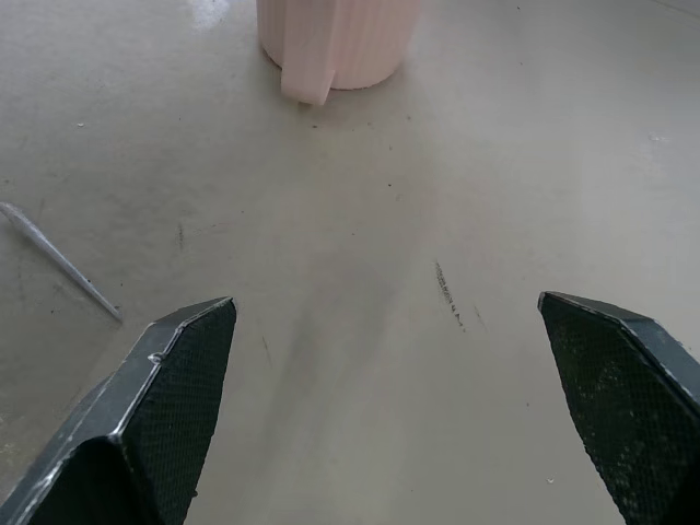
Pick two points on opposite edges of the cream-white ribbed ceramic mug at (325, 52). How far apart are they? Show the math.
Physical size ≈ 6.2 cm
Edge pixels: (267, 52), (404, 52)
Apparent size = 404 − 267 = 137 px
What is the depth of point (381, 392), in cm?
14.0
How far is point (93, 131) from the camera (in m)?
0.168
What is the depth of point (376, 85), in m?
0.204
